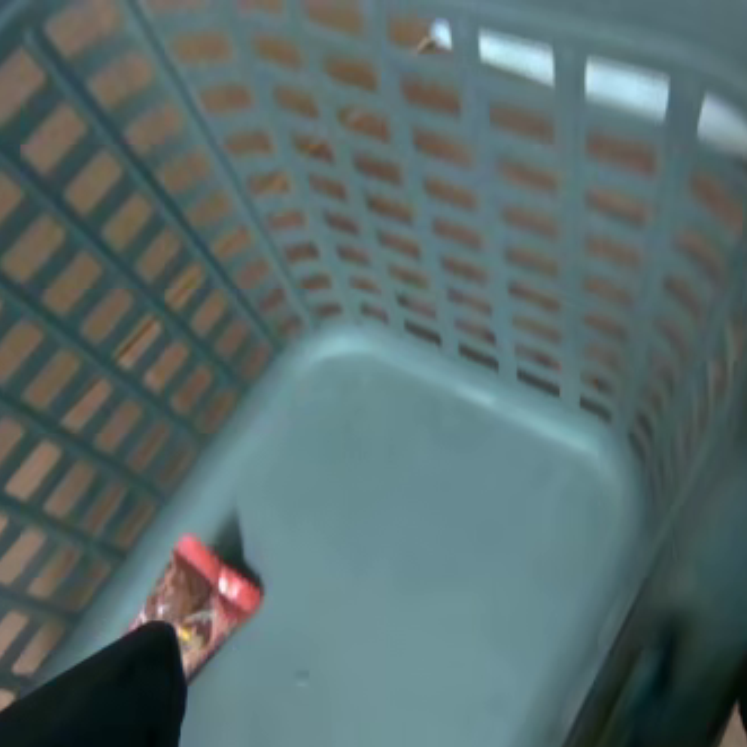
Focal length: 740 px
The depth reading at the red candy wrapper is 35.1 cm.
